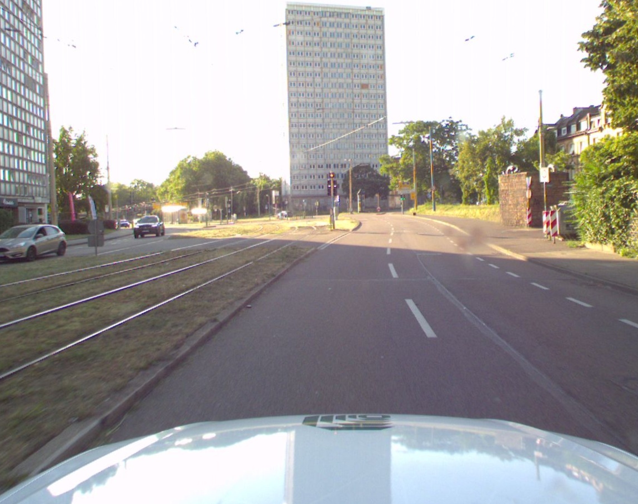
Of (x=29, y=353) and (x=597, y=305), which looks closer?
(x=29, y=353)

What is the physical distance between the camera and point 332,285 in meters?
11.6

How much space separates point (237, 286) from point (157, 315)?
316cm

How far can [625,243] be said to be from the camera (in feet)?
51.9

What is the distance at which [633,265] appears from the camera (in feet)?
43.4

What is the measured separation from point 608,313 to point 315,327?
4448 mm

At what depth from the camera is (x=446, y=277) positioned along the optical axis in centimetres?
1255

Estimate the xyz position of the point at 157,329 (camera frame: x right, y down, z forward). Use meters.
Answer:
(-1.96, 0.93, 6.81)

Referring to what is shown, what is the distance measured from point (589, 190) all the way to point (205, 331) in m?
16.2

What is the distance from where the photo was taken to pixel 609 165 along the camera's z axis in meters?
18.4

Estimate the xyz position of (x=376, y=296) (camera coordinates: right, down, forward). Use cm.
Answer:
(111, 79, 1013)

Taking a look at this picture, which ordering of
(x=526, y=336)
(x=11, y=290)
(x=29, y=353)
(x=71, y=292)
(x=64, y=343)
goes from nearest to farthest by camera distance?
1. (x=29, y=353)
2. (x=64, y=343)
3. (x=526, y=336)
4. (x=71, y=292)
5. (x=11, y=290)

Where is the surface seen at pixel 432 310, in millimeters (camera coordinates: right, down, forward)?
(1832, 893, 8614)

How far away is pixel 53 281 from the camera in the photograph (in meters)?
13.0

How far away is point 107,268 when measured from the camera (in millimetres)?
16105

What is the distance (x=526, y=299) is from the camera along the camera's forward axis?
376 inches

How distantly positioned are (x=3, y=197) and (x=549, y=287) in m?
60.4

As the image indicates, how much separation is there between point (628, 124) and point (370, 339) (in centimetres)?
1801

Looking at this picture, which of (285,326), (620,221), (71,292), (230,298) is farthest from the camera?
(620,221)

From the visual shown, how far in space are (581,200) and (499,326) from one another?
13.5 metres

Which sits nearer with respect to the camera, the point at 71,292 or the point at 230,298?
the point at 230,298

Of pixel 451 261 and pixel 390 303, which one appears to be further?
pixel 451 261

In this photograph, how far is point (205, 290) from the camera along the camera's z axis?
33.4 feet
